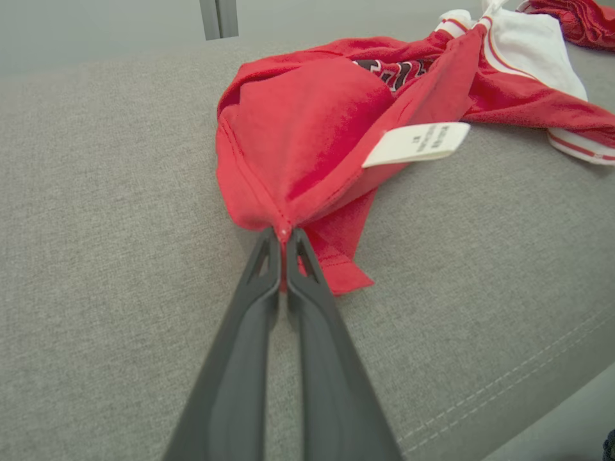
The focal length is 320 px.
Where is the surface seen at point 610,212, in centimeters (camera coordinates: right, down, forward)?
(22.0, -1.3, 24.1)

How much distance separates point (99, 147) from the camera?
219 millimetres

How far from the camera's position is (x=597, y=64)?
0.393 metres

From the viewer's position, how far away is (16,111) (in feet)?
0.822

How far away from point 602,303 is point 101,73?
468 millimetres

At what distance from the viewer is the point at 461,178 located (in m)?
0.232

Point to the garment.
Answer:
(305, 121)

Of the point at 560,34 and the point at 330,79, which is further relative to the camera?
the point at 560,34

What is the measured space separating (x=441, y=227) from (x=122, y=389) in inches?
7.80

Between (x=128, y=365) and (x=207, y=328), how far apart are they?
40mm

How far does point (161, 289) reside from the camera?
0.162 meters

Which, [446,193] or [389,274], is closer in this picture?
[389,274]

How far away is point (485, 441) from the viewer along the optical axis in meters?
0.163

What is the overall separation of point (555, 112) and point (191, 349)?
0.305 meters

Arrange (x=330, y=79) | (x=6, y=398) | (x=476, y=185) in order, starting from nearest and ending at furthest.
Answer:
1. (x=6, y=398)
2. (x=330, y=79)
3. (x=476, y=185)

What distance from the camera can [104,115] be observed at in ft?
0.811

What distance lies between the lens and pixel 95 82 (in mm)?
289

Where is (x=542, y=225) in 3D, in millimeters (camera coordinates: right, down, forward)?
(156, -3, 222)
